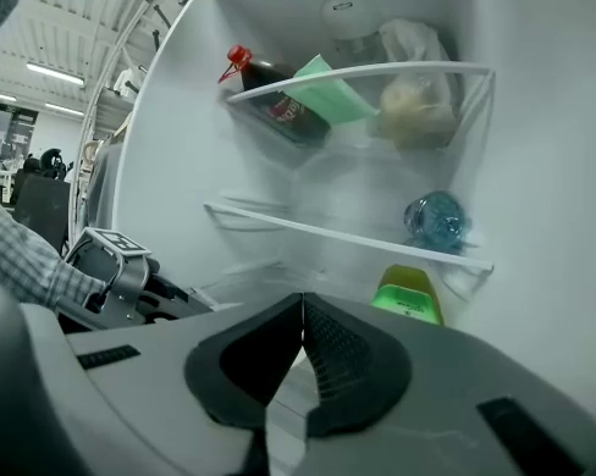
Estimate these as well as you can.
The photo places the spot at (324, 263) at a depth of 0.51m.
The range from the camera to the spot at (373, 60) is 0.29m.
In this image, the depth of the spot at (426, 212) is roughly 0.21m.
